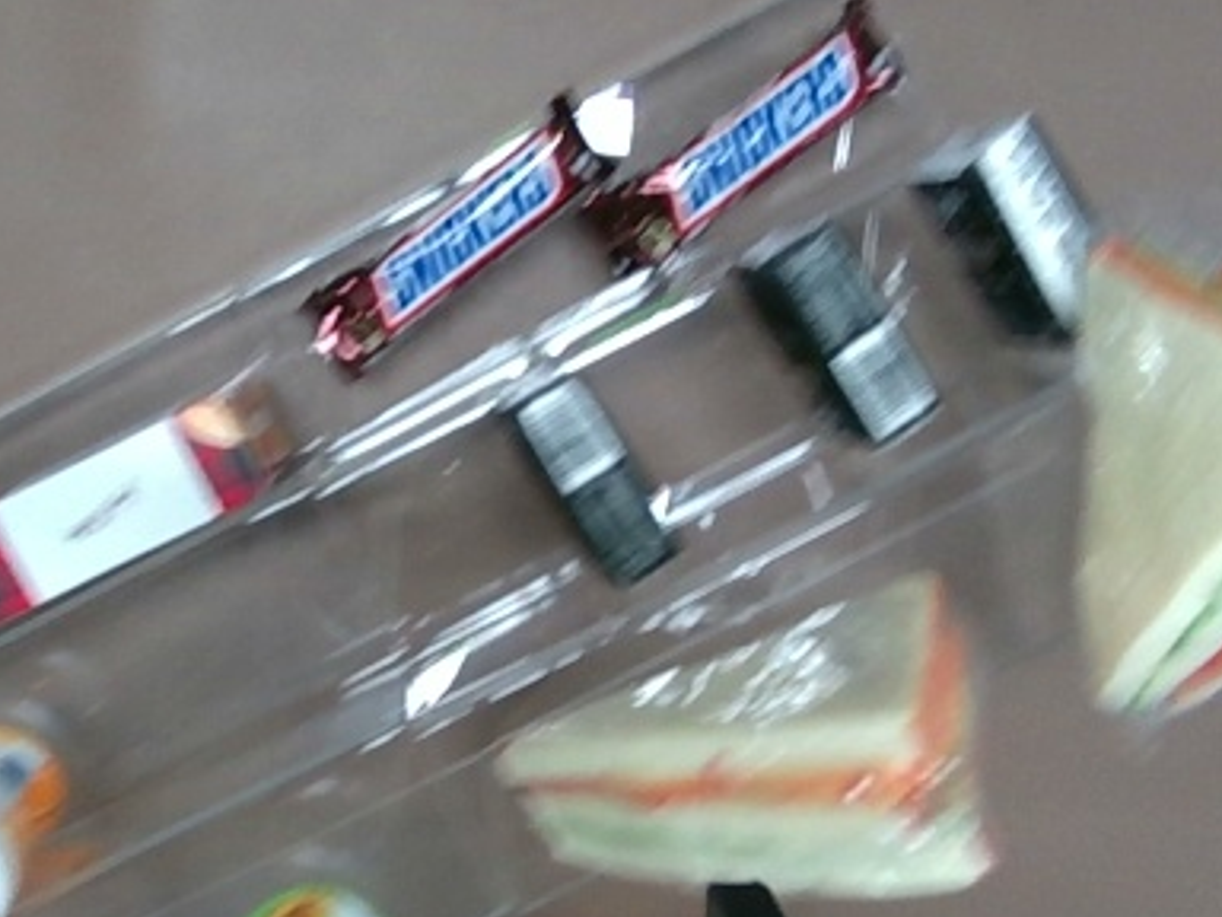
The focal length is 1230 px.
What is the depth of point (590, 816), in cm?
38.4
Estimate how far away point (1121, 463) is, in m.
0.37
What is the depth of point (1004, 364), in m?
0.53
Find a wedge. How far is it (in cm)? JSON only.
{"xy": [774, 743], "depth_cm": 32.9}
